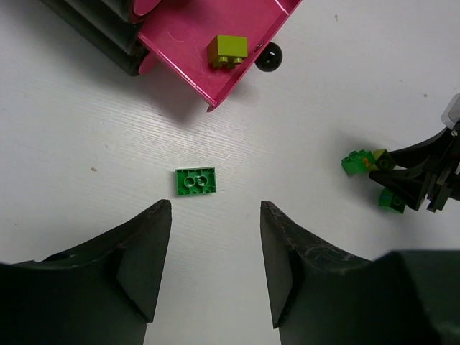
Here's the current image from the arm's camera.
Vertical direction of the black knob from the dark green lego at (197, 181) in the frame: up
The way the yellow-green lego at (227, 50) must go, vertically in the frame, to land at the dark green lego at (197, 181) is down.
If the black knob were picked up and set down at the dark green lego at (197, 181), it would have traveled across the image to the left.
